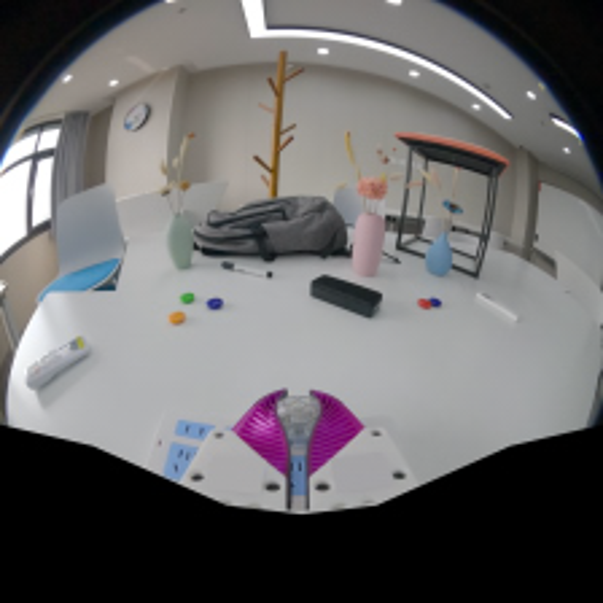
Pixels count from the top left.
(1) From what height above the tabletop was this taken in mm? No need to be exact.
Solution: Approximately 209 millimetres.
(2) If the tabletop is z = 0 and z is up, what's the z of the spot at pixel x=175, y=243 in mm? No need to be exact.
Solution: Approximately 77 millimetres.
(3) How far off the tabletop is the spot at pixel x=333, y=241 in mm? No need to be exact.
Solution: Approximately 56 millimetres.
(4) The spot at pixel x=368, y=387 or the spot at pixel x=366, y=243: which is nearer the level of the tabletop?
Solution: The spot at pixel x=368, y=387.
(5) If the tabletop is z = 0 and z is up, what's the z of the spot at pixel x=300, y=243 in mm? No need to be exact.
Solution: Approximately 45 millimetres.
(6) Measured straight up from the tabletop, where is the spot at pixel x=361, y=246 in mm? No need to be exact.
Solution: Approximately 75 millimetres.
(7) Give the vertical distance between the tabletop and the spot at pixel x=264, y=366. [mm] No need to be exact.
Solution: Approximately 0 millimetres.
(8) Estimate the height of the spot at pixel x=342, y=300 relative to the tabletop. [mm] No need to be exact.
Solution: Approximately 17 millimetres.
